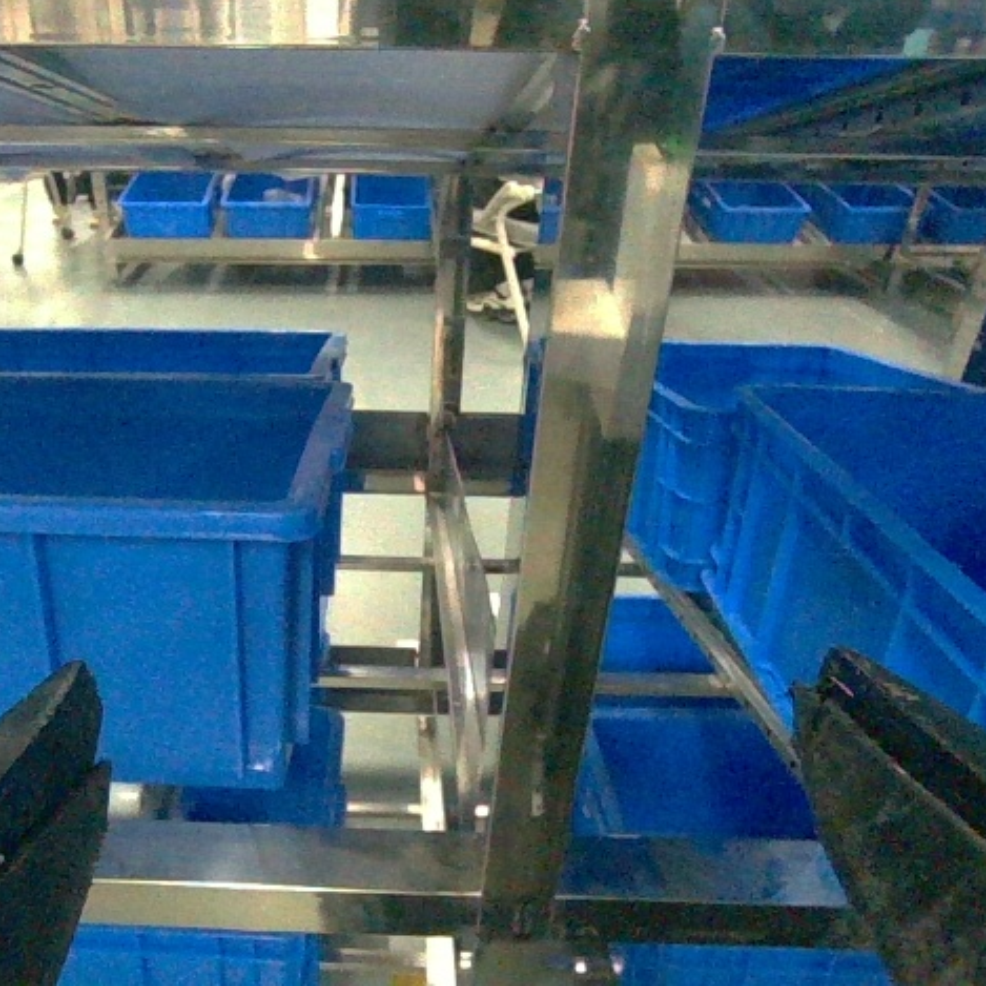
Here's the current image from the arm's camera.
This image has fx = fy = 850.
* **required lateral move for the vertical rack post at pixel (650, 38):** right
* **the vertical rack post at pixel (650, 38) ahead of fingertips along the gripper's axis:** 185 mm
